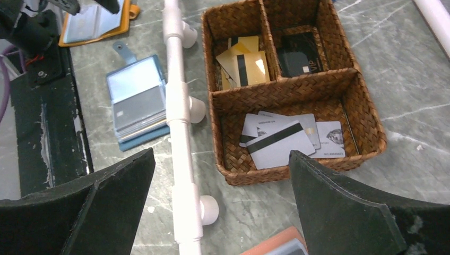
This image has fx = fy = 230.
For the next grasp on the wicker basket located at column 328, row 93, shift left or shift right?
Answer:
right
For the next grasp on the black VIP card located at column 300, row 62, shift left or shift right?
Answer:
right
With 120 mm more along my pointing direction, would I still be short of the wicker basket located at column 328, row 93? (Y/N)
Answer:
Y
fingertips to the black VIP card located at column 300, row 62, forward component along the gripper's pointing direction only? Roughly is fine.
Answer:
~24 cm
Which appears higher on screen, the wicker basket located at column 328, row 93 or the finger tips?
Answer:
the wicker basket located at column 328, row 93
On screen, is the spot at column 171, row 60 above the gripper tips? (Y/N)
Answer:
Y
